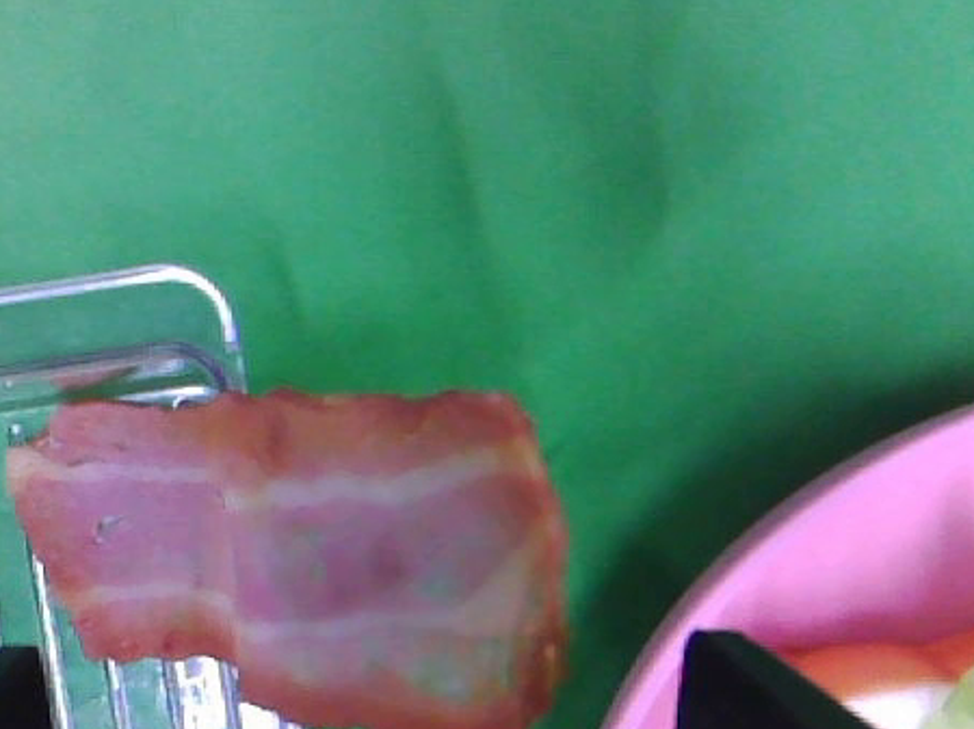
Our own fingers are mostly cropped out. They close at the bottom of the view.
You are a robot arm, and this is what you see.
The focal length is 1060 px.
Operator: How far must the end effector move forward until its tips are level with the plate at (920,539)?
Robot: 7.2 centimeters
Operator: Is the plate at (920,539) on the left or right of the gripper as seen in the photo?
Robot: Right
